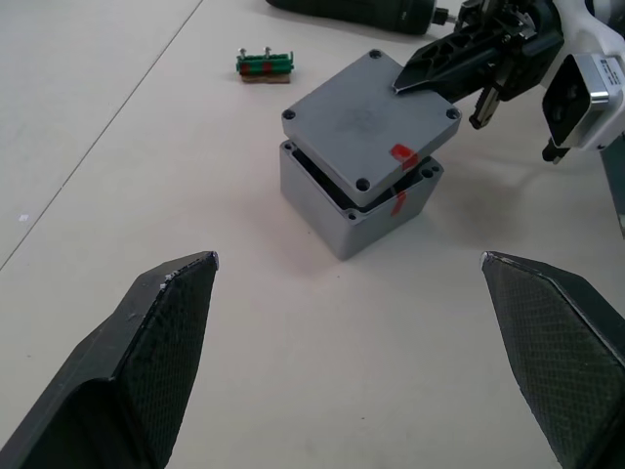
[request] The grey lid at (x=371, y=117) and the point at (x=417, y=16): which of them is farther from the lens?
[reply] the point at (x=417, y=16)
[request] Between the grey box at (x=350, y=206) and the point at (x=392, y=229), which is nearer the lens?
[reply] the grey box at (x=350, y=206)
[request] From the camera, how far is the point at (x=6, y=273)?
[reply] 24.4 centimetres
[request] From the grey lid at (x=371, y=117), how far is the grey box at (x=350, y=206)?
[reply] 5.0 centimetres
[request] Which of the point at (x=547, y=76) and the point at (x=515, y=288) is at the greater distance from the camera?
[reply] the point at (x=547, y=76)
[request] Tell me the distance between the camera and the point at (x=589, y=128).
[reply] 18.1 centimetres
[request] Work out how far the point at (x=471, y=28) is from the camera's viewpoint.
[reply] 20.6 centimetres
